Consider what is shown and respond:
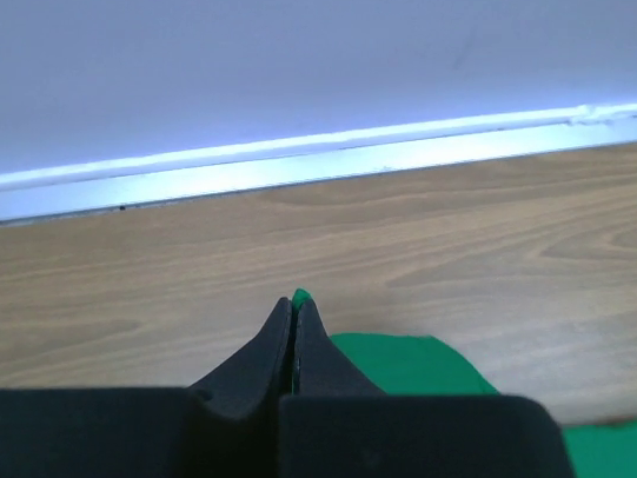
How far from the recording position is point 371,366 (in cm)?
25.1

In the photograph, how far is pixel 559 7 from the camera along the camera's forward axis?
0.700 feet

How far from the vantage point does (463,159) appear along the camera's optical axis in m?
0.290

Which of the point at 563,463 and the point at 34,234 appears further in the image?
the point at 34,234

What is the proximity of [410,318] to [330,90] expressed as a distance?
0.441 feet

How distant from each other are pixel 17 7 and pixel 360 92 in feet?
0.522

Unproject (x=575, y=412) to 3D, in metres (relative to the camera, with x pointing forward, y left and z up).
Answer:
(0.251, -0.142, -0.096)

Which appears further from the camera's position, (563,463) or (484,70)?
(484,70)

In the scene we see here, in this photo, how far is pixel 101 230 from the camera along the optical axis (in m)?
0.275

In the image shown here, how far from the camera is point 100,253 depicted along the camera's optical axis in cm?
27.1

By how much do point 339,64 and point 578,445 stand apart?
9.30 inches

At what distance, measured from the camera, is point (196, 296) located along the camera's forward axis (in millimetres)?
265

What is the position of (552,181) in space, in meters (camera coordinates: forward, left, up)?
(0.288, -0.146, 0.036)

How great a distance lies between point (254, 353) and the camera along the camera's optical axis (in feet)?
0.320

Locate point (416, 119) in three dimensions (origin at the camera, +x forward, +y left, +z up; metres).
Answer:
(0.291, -0.061, 0.075)

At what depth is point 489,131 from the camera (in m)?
0.296

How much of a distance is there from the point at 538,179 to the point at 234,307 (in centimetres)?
20.2

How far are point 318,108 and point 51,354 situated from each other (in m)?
0.205

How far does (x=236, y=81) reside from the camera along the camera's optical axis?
23.0 cm

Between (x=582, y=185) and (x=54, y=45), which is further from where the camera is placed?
(x=582, y=185)

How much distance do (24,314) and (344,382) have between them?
0.823ft

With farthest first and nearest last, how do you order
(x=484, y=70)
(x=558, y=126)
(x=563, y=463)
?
1. (x=558, y=126)
2. (x=484, y=70)
3. (x=563, y=463)

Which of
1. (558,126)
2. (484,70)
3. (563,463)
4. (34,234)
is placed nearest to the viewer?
(563,463)
